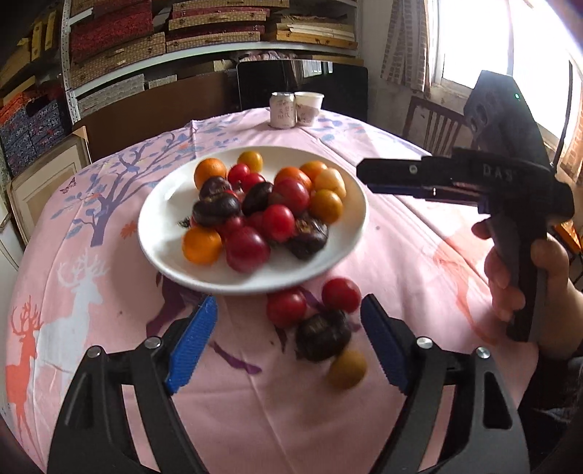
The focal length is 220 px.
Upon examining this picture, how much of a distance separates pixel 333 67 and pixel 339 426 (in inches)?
63.92

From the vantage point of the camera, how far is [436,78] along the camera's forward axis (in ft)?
3.23

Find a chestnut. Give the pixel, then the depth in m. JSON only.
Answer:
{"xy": [323, 337], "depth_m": 0.127}

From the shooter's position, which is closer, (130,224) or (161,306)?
(161,306)

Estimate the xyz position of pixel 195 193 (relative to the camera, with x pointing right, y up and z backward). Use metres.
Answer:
(-0.124, 0.062, -0.276)

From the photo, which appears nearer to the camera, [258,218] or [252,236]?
[252,236]

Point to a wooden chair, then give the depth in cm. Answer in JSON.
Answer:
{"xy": [433, 127], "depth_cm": 72.6}

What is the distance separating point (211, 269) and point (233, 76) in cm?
122.4

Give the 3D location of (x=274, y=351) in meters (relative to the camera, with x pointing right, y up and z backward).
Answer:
(-0.011, -0.083, -0.153)

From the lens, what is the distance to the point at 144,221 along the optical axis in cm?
20.5

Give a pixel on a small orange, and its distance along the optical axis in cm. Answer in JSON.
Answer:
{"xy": [345, 368], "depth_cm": 12.3}

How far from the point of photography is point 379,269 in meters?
0.21

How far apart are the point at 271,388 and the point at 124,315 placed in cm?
14.9

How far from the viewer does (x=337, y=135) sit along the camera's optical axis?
0.47 m

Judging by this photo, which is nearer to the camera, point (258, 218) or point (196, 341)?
point (196, 341)

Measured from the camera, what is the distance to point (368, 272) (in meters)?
0.21

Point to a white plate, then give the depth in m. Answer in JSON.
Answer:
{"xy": [164, 204], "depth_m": 0.244}

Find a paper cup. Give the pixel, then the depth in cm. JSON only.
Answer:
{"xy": [309, 108], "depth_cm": 48.4}

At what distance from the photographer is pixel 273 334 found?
0.16 metres

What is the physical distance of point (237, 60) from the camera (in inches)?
39.80

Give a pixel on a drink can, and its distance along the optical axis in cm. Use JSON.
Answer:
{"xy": [281, 109], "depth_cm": 47.1}

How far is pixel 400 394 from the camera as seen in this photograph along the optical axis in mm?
119

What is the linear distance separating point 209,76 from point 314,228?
1.19 metres
